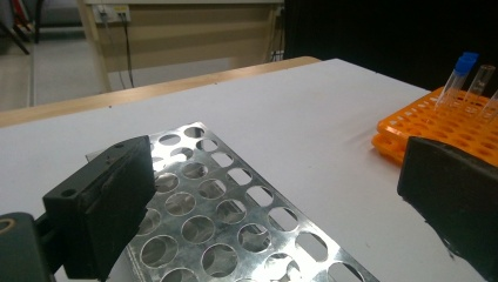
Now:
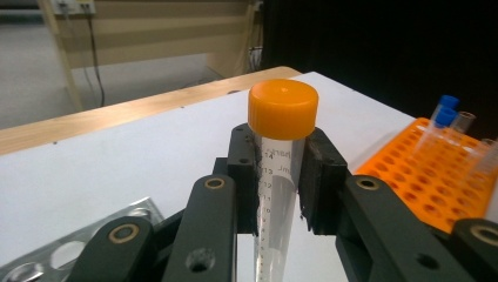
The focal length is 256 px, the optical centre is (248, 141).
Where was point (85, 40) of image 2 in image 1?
[120, 46]
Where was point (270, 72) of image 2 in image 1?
[294, 60]
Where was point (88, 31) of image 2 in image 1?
[124, 37]
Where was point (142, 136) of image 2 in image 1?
[182, 103]
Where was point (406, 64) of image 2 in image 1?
[431, 56]
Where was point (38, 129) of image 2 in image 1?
[93, 100]
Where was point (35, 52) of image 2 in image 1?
[75, 63]
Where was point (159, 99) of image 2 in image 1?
[193, 80]
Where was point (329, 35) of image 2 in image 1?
[350, 34]
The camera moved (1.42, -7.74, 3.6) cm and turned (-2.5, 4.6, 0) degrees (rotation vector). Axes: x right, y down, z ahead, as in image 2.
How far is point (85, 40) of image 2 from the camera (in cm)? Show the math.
Match in image 1: (120, 46)
Lens distortion: small
Corrected for the turn = (120, 46) rotated by (2.5, -4.6, 0) degrees = (91, 28)
Shift in y = 28 − 40 = -12 px
Pixels from centre = 28 − 141 = -113 px
Depth = (focal length × move down − pixels from centre × move ahead) ÷ shift = (256 × (-7.74) − (-113) × 3.6) ÷ (-12) = (-1981.44 − (-406.8)) ÷ (-12) = -1574.64 ÷ (-12) = 131.2 cm
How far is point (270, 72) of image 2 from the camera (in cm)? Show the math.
Match in image 1: (294, 60)
Lens distortion: small
Corrected for the turn = (294, 60) rotated by (2.5, -4.6, 0) degrees = (274, 49)
Shift in y = 49 − 72 = -23 px
Pixels from centre = 49 − 141 = -92 px
Depth = (focal length × move down − pixels from centre × move ahead) ÷ shift = (256 × (-7.74) − (-92) × 3.6) ÷ (-23) = (-1981.44 − (-331.2)) ÷ (-23) = -1650.24 ÷ (-23) = 71.7 cm
